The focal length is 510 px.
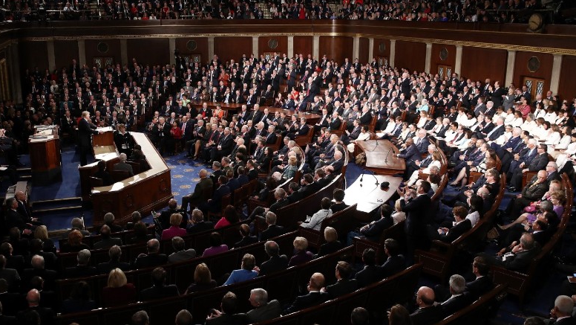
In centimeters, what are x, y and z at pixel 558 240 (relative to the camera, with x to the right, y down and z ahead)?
(373, 107, 724)

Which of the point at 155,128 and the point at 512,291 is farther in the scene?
the point at 155,128

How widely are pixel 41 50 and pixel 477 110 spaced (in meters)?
18.0

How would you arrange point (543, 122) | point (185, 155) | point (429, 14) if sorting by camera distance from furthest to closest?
point (429, 14)
point (185, 155)
point (543, 122)

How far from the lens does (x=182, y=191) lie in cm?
1239

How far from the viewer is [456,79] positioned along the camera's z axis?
59.1 feet

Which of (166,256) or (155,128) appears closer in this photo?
(166,256)

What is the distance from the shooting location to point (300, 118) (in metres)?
15.6

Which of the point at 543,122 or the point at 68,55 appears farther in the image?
the point at 68,55

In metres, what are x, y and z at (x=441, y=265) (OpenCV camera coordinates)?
(2.08, 1.39, 7.07)

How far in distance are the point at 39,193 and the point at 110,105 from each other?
22.5 ft

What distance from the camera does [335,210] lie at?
8.21 metres

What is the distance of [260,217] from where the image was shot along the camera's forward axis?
8.19m

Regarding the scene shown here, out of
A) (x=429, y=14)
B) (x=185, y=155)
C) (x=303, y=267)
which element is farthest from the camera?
(x=429, y=14)

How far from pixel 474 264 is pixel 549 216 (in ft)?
6.95

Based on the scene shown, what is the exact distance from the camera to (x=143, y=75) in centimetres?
2096

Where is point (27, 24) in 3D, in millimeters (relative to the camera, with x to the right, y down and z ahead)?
(-11049, -5858, 20745)

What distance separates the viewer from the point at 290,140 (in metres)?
12.2

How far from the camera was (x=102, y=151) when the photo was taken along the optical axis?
12691mm

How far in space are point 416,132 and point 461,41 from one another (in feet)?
22.3

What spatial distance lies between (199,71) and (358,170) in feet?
36.6

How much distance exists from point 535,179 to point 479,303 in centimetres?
514

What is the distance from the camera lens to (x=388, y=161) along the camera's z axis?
1293 centimetres
